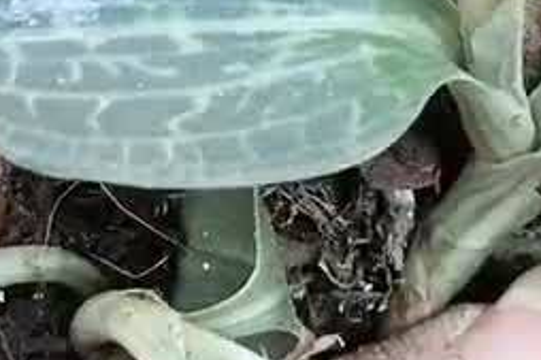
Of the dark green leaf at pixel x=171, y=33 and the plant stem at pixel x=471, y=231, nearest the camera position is the dark green leaf.
